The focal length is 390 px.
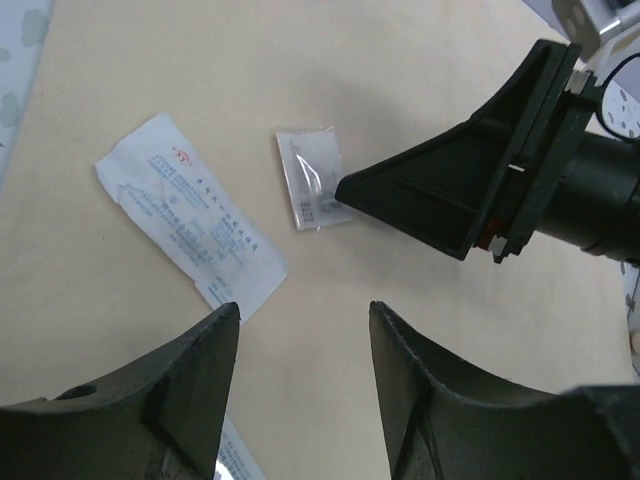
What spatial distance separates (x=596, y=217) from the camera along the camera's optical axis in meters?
0.185

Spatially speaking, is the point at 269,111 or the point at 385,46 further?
the point at 385,46

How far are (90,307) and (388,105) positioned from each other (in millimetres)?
252

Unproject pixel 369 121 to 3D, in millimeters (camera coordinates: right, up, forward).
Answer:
(33, 94, 300)

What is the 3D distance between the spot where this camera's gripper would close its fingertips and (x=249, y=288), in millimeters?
83

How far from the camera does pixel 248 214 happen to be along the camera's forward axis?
0.766 feet

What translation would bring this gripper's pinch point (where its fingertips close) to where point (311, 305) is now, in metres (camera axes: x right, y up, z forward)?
(-0.001, -0.015, 0.098)

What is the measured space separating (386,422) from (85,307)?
0.149 meters

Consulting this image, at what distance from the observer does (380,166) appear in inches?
8.23

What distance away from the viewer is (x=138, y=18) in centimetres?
21.7

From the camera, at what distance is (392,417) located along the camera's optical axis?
105 mm

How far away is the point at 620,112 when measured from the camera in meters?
0.590

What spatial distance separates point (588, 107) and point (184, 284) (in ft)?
0.692

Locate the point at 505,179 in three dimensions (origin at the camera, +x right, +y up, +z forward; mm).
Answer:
(86, 31, 187)

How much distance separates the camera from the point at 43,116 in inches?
7.26

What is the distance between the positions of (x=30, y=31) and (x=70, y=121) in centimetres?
4.8

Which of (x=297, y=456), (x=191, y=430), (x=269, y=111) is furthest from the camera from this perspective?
(x=269, y=111)

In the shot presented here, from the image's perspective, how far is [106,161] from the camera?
19.1cm

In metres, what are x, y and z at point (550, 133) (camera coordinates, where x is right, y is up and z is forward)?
(0.103, 0.050, 0.178)

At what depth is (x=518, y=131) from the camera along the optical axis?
0.169 metres

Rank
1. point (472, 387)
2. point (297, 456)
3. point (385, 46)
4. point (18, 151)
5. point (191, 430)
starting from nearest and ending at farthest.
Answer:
point (472, 387) < point (191, 430) < point (18, 151) < point (297, 456) < point (385, 46)

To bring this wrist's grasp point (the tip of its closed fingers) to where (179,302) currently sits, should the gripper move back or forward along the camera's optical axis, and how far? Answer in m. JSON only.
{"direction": "forward", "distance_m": 0.056}

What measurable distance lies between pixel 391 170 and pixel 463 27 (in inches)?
10.97

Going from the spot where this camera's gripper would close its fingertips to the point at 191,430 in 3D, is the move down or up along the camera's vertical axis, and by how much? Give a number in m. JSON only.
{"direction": "down", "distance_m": 0.020}

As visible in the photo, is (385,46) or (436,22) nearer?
(385,46)

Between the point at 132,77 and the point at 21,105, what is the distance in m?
0.054

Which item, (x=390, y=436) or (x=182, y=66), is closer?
(x=390, y=436)
